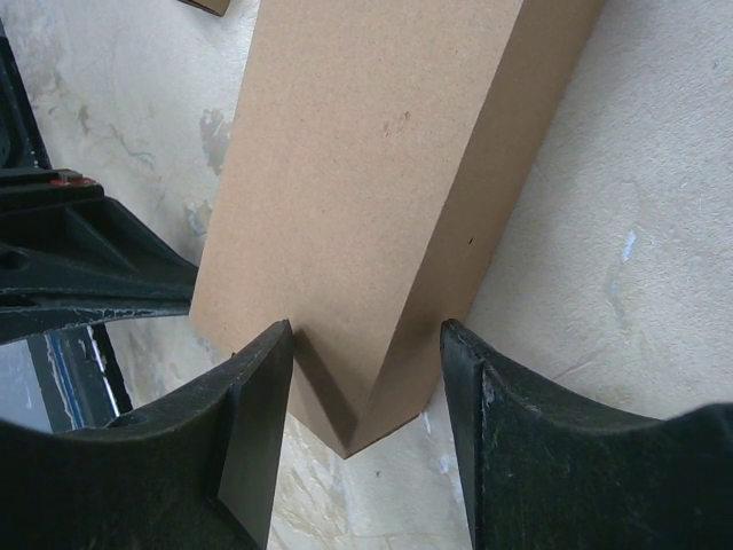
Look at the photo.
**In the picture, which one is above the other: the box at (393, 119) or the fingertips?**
The box at (393, 119) appears above the fingertips in the picture.

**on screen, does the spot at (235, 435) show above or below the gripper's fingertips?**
In the photo, the spot at (235, 435) is below the gripper's fingertips.

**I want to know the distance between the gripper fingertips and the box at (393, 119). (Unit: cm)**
Around 6.6 cm to the box at (393, 119).

